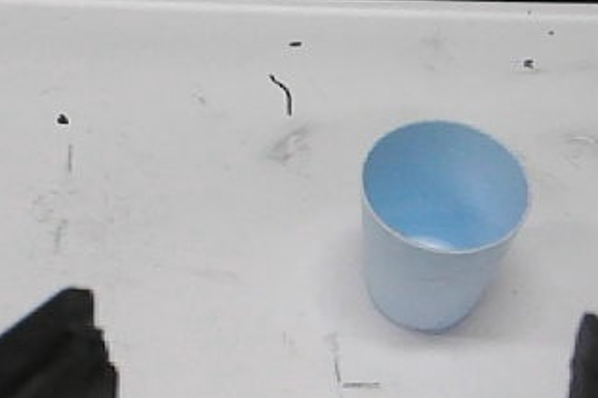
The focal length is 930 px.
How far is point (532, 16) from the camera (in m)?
0.62
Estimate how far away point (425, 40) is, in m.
0.59
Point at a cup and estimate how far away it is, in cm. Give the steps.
Position in the image: (444, 189)
Opposite edges: (445, 122), (445, 328)
Size in pixels = 328 - 122 = 206 px
Real size ~ 9.9 cm
Distance from the camera = focal length * real size / size in pixels = 930 * 9.9 / 206 = 44.7 cm
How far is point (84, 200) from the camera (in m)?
0.49
